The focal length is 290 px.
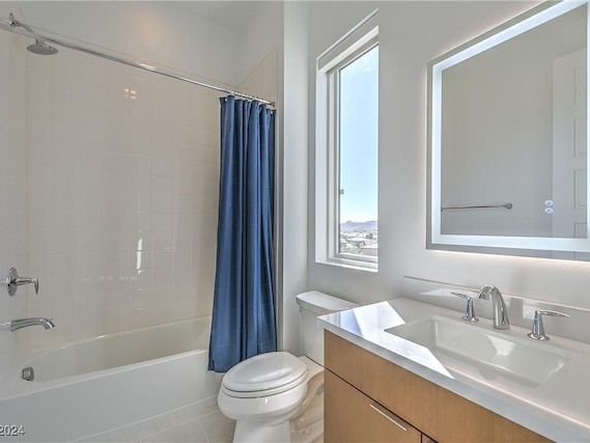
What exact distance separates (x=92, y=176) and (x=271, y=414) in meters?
1.91

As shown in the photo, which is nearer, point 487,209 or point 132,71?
point 487,209

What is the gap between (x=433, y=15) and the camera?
1.17 metres

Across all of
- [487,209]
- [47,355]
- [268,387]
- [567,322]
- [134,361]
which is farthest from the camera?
[134,361]

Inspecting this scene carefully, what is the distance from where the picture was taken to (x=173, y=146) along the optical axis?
2.30m

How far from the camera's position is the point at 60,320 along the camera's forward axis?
1.90 m

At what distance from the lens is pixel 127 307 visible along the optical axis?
83.6 inches

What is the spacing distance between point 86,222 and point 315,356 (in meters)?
1.77

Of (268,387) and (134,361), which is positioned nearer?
(268,387)

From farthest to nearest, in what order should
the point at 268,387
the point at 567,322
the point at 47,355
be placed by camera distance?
the point at 47,355, the point at 268,387, the point at 567,322

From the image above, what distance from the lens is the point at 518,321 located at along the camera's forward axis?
2.92 feet

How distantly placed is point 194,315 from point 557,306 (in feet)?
7.48

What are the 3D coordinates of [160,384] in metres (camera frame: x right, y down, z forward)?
(-0.77, 0.94, 1.66)

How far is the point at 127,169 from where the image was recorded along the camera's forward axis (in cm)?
213

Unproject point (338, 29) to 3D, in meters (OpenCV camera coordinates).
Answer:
(0.26, -1.13, 1.70)

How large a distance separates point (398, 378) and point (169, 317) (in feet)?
6.59

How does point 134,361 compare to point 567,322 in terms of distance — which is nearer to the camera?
point 567,322

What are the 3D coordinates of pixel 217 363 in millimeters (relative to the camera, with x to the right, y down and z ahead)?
(-473, 865, 1758)

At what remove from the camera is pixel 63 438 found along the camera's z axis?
1.41 m

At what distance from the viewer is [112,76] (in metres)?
2.08

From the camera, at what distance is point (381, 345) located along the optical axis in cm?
78

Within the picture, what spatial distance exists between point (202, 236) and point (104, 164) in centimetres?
86

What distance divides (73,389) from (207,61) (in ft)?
8.01
